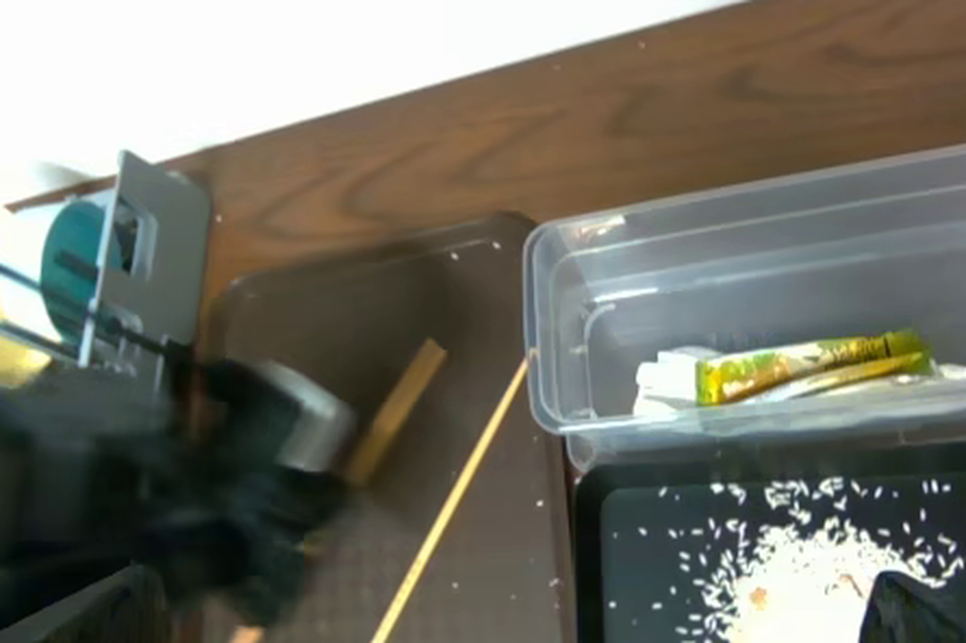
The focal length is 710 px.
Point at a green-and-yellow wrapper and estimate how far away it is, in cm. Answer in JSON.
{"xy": [745, 374], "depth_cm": 42.5}
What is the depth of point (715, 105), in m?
0.54
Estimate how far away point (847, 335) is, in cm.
44.7
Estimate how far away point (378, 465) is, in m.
0.52
